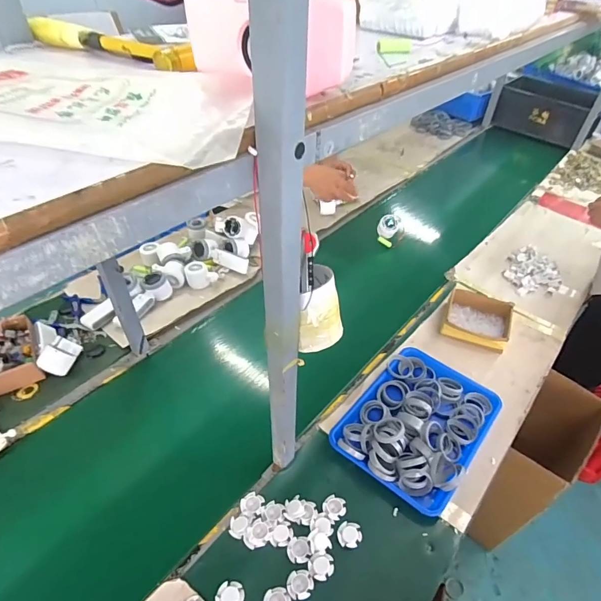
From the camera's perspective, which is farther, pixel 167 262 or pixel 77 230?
pixel 167 262

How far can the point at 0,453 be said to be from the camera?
0.738 metres

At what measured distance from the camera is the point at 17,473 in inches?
29.51

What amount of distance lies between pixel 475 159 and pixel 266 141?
197.7 cm

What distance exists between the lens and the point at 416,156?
1.744 meters

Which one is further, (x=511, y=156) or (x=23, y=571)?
(x=511, y=156)

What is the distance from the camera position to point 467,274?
116.4 cm

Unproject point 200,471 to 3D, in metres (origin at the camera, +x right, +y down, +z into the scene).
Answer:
(-0.229, 0.397, 0.896)

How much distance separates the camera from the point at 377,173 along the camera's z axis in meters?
1.656

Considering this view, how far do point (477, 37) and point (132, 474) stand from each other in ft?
3.423

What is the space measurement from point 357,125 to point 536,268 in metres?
0.946

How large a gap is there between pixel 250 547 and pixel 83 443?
42.5 centimetres

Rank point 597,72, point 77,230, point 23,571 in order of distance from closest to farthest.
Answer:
point 77,230 < point 23,571 < point 597,72

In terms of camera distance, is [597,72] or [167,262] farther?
[597,72]

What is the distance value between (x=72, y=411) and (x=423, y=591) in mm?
733

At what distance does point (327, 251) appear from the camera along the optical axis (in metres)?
1.254

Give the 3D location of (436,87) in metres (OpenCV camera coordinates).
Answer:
(0.186, -0.282, 0.574)

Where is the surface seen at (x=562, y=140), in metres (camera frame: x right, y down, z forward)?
(1.164, -0.695, 1.807)

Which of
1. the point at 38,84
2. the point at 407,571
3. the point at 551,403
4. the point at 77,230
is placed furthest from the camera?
the point at 551,403

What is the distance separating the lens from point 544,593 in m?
1.096

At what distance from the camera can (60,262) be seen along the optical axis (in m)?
0.275

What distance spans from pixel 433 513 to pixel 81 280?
1013mm

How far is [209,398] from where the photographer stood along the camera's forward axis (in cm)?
95.5
